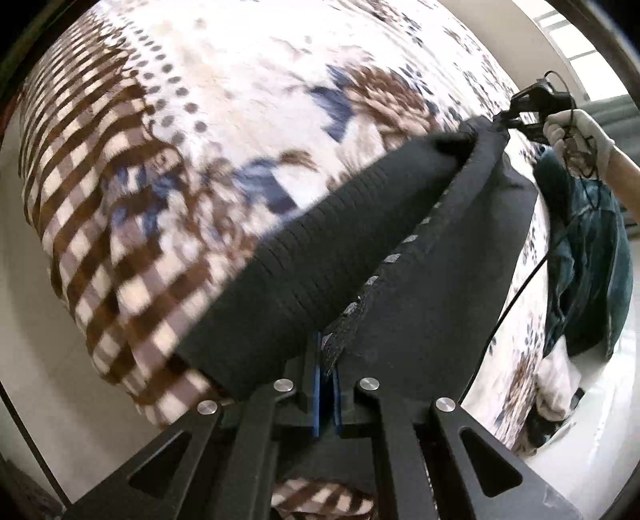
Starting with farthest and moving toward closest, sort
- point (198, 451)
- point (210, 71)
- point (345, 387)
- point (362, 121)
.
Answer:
1. point (362, 121)
2. point (210, 71)
3. point (345, 387)
4. point (198, 451)

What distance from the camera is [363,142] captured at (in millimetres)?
193

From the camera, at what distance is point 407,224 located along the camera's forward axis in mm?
186

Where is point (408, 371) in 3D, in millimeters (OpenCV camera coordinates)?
(65, 77, 167)

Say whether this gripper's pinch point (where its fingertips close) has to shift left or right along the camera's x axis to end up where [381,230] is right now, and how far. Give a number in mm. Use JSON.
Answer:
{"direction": "right", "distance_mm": 43}

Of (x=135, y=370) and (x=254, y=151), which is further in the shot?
(x=254, y=151)

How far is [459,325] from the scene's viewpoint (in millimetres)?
196

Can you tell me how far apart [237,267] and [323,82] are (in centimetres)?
19.0

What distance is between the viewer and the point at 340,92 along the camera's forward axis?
0.629ft

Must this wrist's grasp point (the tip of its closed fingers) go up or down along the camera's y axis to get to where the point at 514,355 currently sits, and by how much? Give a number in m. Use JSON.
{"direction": "down", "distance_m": 0.116}

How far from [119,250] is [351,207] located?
15.4 centimetres

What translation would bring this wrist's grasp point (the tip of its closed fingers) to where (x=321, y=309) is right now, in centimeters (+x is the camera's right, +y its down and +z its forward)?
(-0.1, -1.1, 1.7)

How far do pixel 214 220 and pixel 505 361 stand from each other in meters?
0.427

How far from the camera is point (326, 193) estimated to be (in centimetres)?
16.8

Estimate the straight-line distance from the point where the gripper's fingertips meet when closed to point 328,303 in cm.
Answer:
2.4

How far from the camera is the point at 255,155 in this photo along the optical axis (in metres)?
0.148

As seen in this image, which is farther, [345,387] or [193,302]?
[193,302]

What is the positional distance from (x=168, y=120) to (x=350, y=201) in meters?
0.145

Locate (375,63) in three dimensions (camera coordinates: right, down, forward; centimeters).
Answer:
(6.8, -26.6, 22.7)

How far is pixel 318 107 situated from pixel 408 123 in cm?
11.6

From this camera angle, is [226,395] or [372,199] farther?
[372,199]

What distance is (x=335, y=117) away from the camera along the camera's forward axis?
0.183 m

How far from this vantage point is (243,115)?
0.475 ft

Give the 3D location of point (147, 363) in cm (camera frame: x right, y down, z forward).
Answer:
(-10.0, 5.3, 10.5)

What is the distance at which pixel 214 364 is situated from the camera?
11.8 centimetres

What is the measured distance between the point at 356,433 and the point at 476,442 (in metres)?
0.039

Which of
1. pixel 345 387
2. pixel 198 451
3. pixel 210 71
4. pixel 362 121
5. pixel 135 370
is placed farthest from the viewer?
pixel 362 121
